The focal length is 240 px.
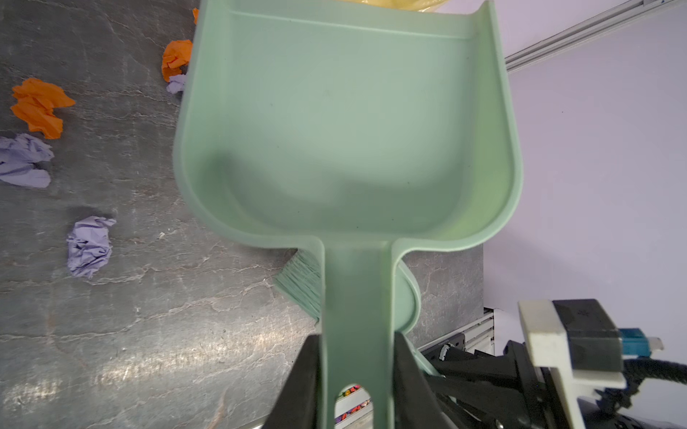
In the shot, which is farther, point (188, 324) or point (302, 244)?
point (188, 324)

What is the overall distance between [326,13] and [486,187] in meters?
0.118

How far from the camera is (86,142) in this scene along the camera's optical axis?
0.206 metres

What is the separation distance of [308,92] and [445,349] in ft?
1.950

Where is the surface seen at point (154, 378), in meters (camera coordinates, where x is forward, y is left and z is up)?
(0.230, 0.173, -0.140)

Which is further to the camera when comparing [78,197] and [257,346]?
[257,346]

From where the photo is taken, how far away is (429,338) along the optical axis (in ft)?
1.712

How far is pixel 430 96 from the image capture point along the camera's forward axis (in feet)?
0.424

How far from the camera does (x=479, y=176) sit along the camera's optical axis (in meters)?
0.117

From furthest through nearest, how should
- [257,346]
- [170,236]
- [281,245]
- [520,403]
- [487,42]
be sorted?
[257,346] → [170,236] → [520,403] → [487,42] → [281,245]

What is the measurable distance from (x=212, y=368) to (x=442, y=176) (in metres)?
0.285

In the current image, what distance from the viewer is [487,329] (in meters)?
0.731

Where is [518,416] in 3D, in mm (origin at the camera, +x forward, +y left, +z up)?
(179, -129, -139)

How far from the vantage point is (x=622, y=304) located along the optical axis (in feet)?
1.866

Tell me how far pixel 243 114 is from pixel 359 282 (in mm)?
97

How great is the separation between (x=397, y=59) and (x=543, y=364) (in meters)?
0.202

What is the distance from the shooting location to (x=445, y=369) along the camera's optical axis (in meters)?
0.222

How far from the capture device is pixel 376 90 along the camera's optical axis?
130 mm

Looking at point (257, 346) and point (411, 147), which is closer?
point (411, 147)

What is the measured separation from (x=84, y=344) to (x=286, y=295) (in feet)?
0.575

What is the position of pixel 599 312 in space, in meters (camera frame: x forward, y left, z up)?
(0.152, -0.163, -0.058)

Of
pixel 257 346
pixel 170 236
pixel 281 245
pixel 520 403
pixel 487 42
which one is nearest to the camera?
pixel 281 245

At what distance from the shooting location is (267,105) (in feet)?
0.412
